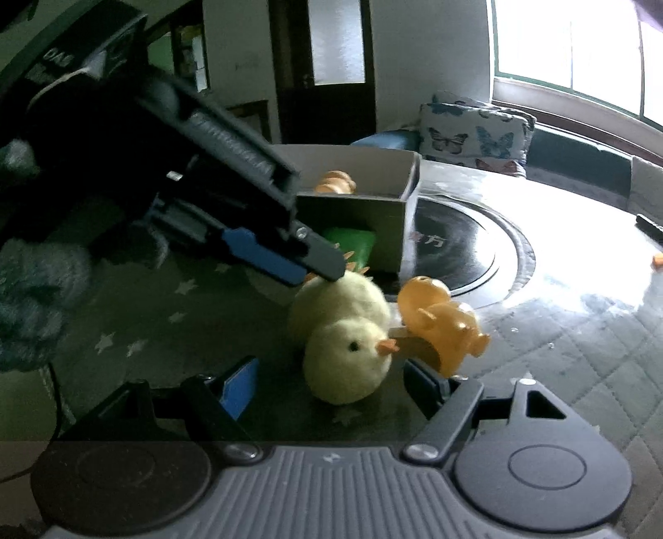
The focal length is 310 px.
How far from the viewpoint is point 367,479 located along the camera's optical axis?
0.157ft

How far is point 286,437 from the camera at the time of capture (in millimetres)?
152

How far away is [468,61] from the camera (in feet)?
4.49

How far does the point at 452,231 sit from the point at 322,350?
0.827 feet

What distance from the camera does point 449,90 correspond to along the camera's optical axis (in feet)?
5.01

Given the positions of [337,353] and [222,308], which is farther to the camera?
[222,308]

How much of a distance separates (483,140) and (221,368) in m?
1.62

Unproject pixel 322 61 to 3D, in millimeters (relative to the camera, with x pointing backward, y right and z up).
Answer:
(-2085, -74, 1890)

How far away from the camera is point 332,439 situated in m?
0.15

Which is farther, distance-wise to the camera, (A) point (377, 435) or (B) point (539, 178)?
(B) point (539, 178)

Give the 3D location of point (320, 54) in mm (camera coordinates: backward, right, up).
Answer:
(-2050, -88, 1943)

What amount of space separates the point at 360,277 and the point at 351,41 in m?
2.59

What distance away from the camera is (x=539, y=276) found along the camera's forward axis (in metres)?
0.25

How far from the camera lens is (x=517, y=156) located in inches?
49.80

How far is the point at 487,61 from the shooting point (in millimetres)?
1314

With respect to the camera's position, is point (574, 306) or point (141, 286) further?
point (141, 286)

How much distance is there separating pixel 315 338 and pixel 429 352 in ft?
0.27

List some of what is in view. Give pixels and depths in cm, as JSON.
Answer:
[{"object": "chick", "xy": [344, 332], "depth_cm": 15.0}, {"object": "orange toy", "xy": [444, 319], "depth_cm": 16.4}]
